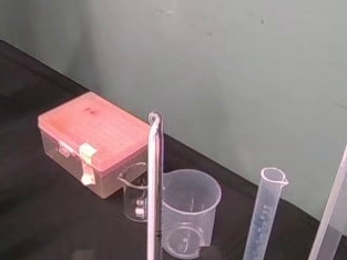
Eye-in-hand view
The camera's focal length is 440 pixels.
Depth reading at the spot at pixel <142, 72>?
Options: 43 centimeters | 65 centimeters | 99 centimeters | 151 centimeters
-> 99 centimeters
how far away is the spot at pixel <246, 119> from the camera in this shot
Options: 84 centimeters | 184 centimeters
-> 84 centimeters
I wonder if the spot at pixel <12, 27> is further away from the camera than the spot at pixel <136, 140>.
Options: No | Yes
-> Yes
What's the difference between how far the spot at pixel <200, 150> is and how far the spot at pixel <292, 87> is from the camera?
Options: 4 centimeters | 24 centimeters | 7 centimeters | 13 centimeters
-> 24 centimeters
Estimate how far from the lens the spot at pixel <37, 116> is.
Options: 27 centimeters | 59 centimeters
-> 59 centimeters
